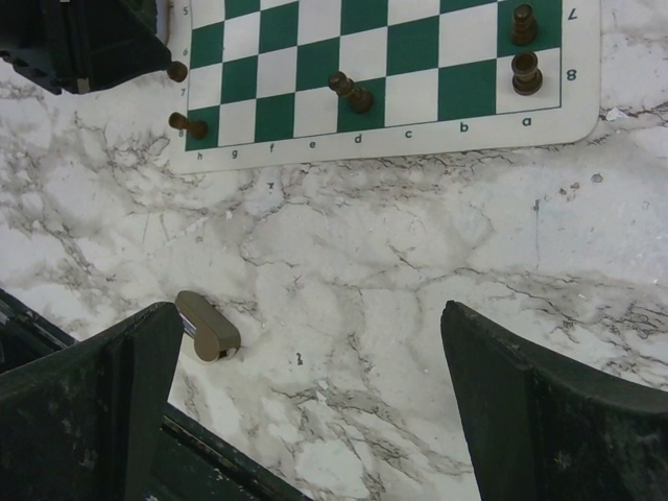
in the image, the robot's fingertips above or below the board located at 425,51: below
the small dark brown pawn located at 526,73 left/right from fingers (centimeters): right by 11.8
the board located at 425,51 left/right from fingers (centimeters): right by 7.4
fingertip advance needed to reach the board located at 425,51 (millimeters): 222
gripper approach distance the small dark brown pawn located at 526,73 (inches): 6.2
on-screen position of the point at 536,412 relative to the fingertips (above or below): below
